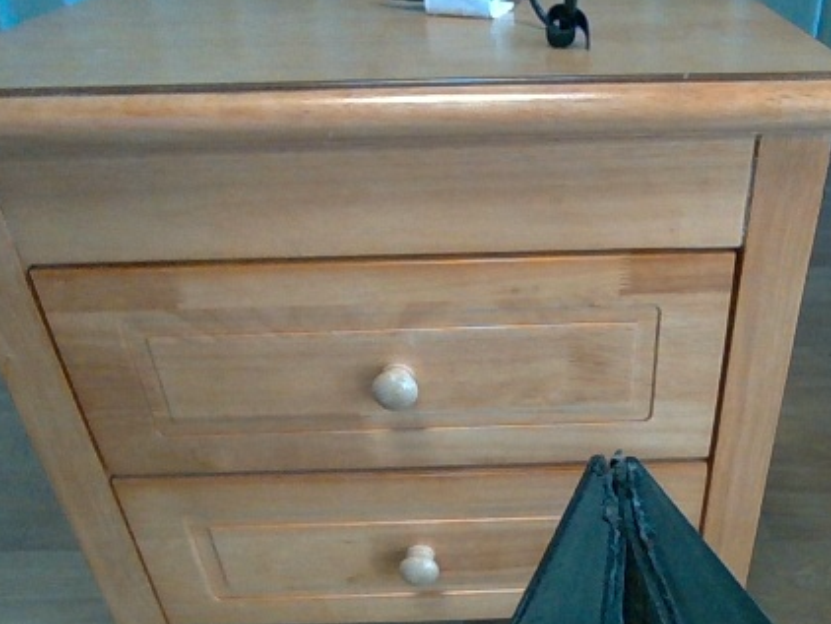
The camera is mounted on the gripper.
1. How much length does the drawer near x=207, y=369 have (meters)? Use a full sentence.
Measured along its longest side, the drawer near x=207, y=369 is about 0.371m.
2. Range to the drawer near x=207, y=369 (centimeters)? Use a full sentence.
The z-distance from the camera to the drawer near x=207, y=369 is 44.2cm.
